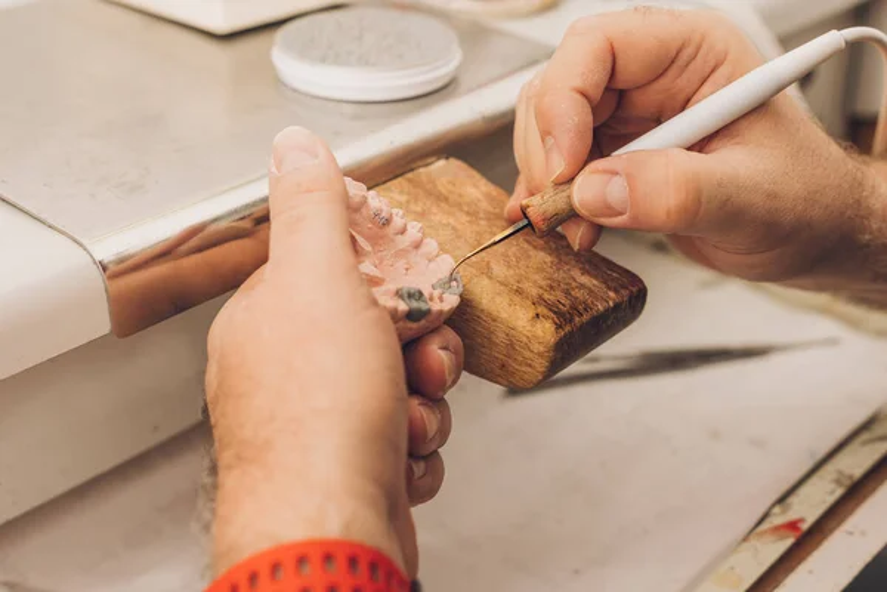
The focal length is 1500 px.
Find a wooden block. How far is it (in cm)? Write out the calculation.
Position in the image: (515, 280)
Endpoints: (402, 176), (589, 351)
Apparent size = √((589 - 402)² + (351 - 176)²) = 256 px
Actual size ≈ 10.2 cm
Depth = focal length × actual size / apparent size = 1500 × 10.2 / 256 = 59.8 cm
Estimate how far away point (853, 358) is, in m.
0.757
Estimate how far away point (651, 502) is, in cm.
66.0
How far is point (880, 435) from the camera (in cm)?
69.8
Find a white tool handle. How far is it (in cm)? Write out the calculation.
Position in the image: (738, 96)
Endpoints: (614, 153), (844, 40)
Apparent size = √((844 - 614)² + (153 - 40)²) = 256 px
Actual size ≈ 10.3 cm
Depth = focal length × actual size / apparent size = 1500 × 10.3 / 256 = 60.4 cm
